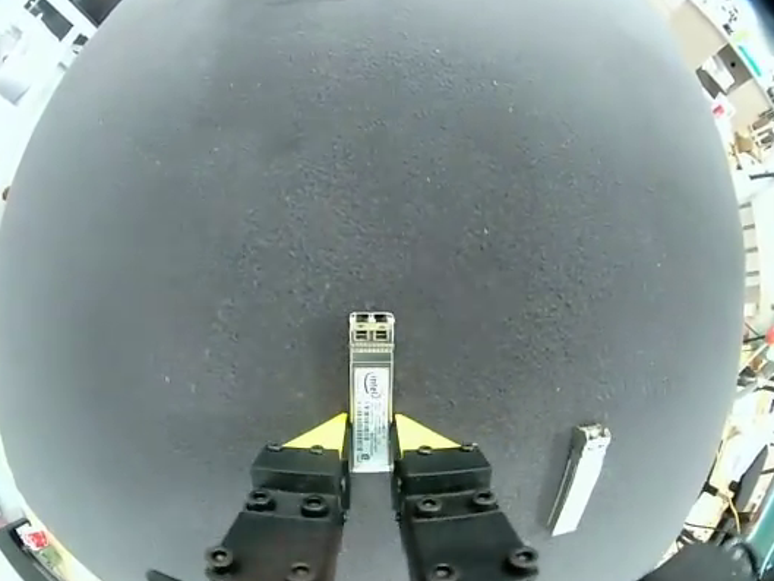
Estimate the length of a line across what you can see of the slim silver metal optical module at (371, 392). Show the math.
Real size: about 1.4 cm
Endpoints: (350, 392), (391, 392)
Size in pixels = 391 - 350 = 41 px
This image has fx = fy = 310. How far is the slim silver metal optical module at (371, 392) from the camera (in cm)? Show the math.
Distance from the camera = focal length * real size / size in pixels = 310 * 1.4 / 41 = 10.6 cm
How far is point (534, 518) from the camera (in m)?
0.095
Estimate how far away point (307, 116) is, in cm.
10.9
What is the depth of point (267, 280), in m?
0.105
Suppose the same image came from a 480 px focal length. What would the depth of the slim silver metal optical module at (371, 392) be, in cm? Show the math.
Distance from the camera = focal length * real size / size in pixels = 480 * 1.4 / 41 = 16.4 cm
